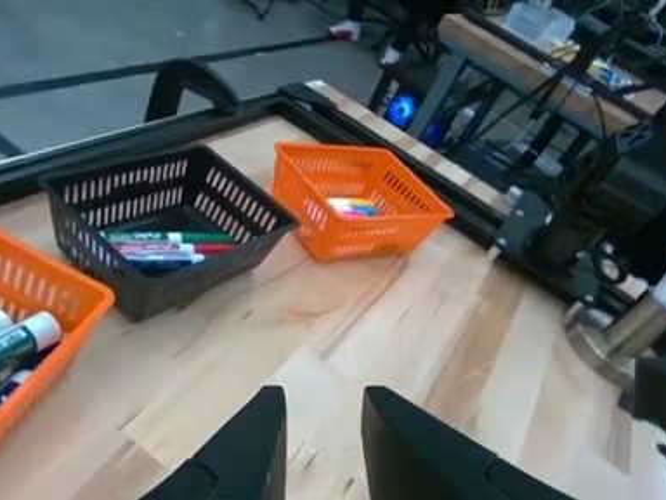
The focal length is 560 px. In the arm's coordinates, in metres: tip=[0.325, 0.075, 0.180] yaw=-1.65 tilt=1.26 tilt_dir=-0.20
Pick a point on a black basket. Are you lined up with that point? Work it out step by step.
Black basket: at (176, 190)
Going straight down, the gripper lands: below the picture
Error right in the picture: about -0.047 m
Error up in the picture: about 0.348 m
Picture right, in the arm's axes = (cos(yaw), sin(yaw)) = (cos(-1.65), sin(-1.65)) = (-0.079, -0.997)
Picture up, in the arm's axes = (-sin(yaw), cos(yaw)) = (0.997, -0.079)
Move = error right * picture right + error up * picture up = -0.047 * (-0.079, -0.997) + 0.348 * (0.997, -0.079) = (0.351, 0.019) m
New position = tip + move = (0.325, 0.075) + (0.351, 0.019) = (0.676, 0.094) m
Length of the move = sqrt(0.351^2 + 0.019^2) = 0.352 m
Lined up (within 0.02 m)? 0.352 >= 0.02, so no
